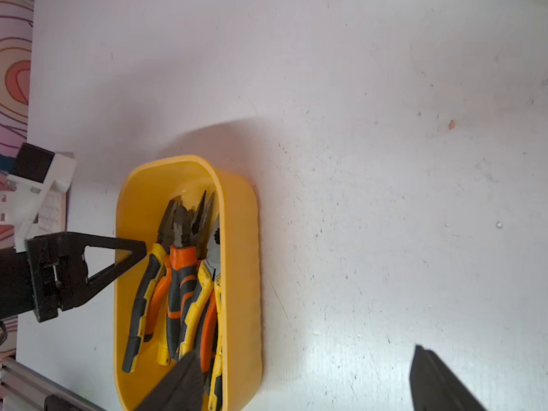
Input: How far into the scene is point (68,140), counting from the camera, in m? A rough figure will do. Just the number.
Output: 0.59
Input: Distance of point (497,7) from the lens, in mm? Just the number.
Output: 210
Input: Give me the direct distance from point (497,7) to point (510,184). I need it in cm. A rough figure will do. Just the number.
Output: 12
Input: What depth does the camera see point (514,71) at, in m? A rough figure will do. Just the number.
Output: 0.20
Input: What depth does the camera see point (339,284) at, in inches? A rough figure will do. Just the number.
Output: 11
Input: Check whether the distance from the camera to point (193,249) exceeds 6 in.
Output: Yes
